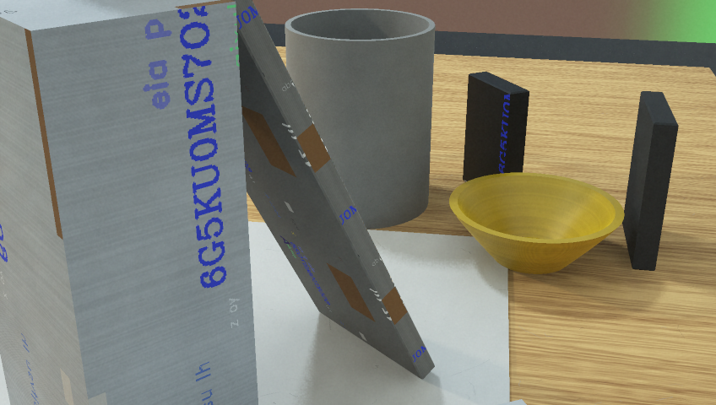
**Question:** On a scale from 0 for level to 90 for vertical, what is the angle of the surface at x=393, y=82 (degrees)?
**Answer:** 90

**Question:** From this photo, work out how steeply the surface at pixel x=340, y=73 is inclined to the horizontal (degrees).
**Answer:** 90

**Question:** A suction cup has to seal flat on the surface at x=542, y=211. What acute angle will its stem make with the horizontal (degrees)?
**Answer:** 40

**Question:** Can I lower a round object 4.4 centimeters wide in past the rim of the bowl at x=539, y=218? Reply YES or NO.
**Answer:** YES.

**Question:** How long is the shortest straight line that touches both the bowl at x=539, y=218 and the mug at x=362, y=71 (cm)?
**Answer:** 3.1

